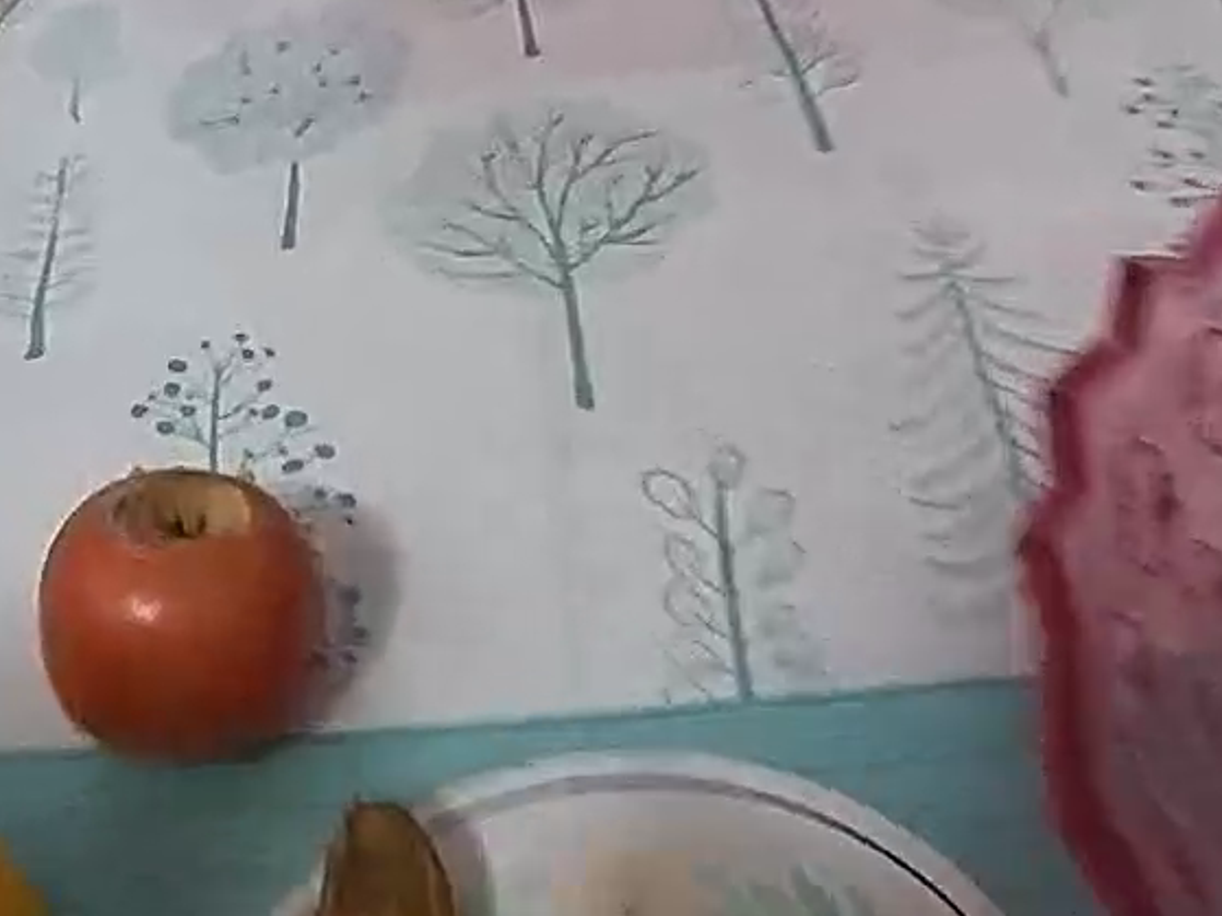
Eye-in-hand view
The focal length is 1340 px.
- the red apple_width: 6.2cm
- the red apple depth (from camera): 27.9cm
